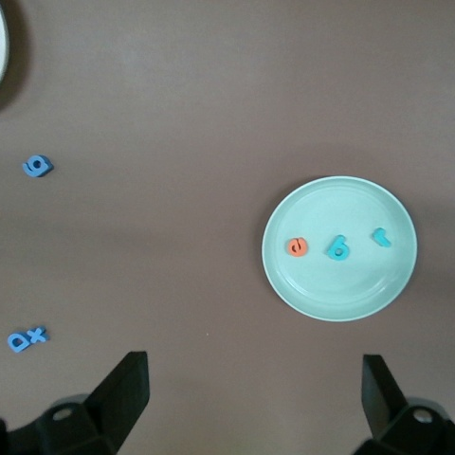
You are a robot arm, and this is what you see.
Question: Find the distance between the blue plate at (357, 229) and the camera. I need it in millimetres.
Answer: 486 mm

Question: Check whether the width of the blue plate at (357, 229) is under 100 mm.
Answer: Nope

